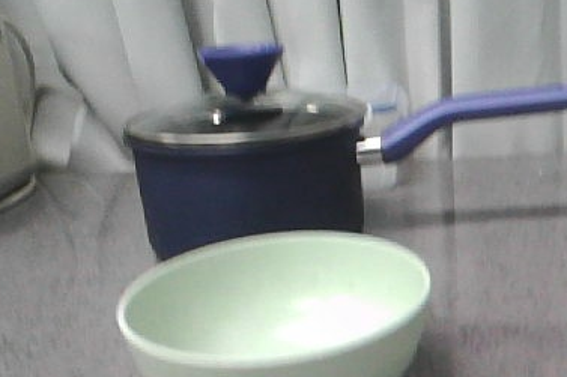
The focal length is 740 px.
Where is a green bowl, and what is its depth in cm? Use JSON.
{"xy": [269, 337], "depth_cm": 38.2}
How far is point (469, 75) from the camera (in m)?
0.719
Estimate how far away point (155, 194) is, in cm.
49.2
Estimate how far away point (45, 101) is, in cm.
81.6
